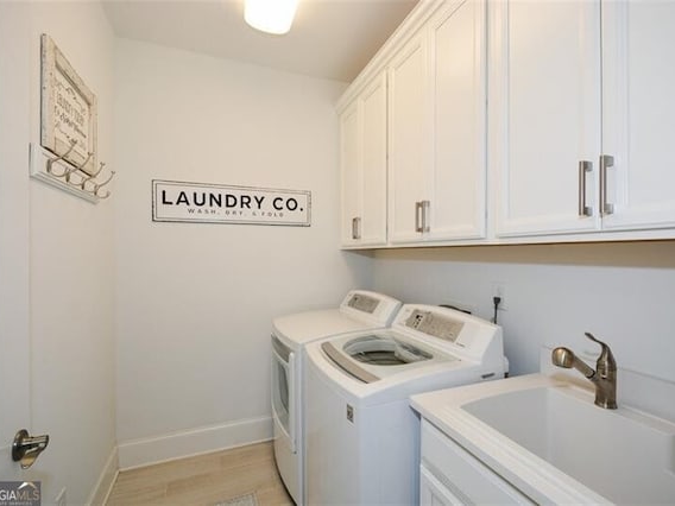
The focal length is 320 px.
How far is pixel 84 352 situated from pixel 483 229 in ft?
5.98

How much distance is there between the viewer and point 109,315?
1.96 meters

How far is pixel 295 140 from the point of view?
96.5 inches

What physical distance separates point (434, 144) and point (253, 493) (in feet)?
6.85

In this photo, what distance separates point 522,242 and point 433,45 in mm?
946

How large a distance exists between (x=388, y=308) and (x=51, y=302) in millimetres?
1521

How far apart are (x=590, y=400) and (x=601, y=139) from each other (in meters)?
0.81

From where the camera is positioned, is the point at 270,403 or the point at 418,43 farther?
the point at 270,403

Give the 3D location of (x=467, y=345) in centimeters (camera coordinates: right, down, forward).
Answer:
(53, 37, 130)

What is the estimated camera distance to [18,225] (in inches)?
30.0

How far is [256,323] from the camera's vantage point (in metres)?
2.37

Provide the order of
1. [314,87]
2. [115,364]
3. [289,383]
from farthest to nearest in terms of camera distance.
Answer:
[314,87]
[115,364]
[289,383]

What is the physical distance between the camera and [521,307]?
55.3 inches

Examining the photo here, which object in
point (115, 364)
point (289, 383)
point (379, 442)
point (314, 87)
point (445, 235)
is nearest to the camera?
point (379, 442)

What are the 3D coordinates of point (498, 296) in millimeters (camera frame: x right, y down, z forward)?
(769, 206, 1515)

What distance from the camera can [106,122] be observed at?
6.21 feet

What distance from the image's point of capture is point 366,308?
6.81 feet

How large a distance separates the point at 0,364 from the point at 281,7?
1.66 m

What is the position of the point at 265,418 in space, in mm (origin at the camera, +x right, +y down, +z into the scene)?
(-517, 1207, 2373)

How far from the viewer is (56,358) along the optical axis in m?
1.24

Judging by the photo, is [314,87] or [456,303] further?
[314,87]

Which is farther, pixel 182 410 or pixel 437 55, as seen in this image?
pixel 182 410

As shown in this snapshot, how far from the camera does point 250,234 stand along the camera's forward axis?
2.35 m
